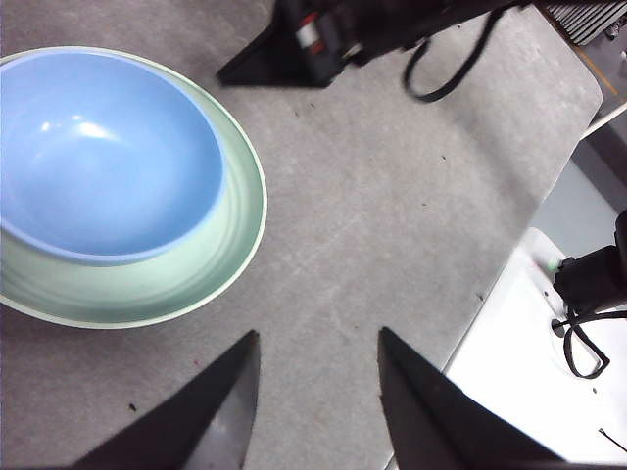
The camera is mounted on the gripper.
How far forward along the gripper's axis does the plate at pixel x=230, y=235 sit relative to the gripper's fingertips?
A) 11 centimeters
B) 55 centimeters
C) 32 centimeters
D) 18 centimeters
D

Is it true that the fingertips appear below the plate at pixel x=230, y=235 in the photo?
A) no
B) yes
B

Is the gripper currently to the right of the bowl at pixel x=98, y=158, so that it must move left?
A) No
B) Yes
B

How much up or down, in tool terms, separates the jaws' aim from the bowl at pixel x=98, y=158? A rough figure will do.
2 centimeters up

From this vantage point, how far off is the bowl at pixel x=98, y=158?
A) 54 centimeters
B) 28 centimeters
B

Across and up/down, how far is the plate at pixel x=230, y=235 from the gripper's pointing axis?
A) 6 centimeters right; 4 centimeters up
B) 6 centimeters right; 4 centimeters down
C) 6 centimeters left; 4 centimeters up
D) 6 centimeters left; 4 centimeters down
D

